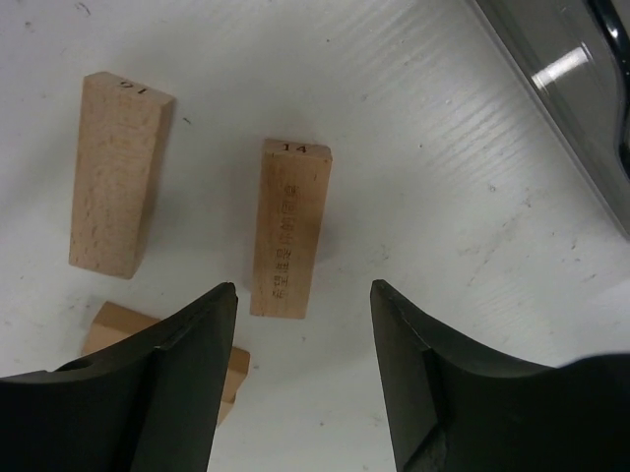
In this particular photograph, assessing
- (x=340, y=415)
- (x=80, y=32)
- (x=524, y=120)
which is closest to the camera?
(x=80, y=32)

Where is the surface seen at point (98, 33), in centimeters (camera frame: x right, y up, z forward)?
(-7.0, 6.6, 12.4)

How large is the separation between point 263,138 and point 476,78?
7.9 cm

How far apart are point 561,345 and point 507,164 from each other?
118 mm

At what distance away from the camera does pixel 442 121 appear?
0.144 metres

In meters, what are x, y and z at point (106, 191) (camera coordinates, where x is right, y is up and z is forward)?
(-0.075, 0.017, 0.138)

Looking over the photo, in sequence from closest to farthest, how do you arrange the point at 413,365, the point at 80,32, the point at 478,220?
the point at 413,365, the point at 80,32, the point at 478,220

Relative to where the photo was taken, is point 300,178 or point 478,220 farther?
point 478,220

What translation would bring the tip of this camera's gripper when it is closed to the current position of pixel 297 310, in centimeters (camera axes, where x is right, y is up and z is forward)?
(-0.3, -1.2, 2.1)

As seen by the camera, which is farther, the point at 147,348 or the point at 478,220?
the point at 478,220

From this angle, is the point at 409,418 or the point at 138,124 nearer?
the point at 409,418

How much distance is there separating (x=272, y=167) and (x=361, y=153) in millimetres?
36

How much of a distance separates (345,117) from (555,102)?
0.255 feet

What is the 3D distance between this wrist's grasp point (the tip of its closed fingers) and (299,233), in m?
0.021

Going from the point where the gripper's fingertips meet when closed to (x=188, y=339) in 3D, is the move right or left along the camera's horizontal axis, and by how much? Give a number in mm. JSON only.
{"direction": "left", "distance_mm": 26}

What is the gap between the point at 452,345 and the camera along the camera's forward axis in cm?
8.3

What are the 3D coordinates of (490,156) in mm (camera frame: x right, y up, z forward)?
(68, 32, 151)

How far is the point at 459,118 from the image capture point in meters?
0.143

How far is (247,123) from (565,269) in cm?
15.9

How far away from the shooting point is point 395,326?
0.103 m

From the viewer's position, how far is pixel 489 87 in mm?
138

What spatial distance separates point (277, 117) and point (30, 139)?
3.58 inches

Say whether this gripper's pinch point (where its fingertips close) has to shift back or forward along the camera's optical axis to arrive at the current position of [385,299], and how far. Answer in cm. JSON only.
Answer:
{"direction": "back", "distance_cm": 3.0}

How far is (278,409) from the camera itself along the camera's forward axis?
0.745 feet

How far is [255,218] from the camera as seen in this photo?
16.2cm

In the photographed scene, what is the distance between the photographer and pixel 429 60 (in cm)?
13.3

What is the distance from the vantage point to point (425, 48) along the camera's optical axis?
0.131 m
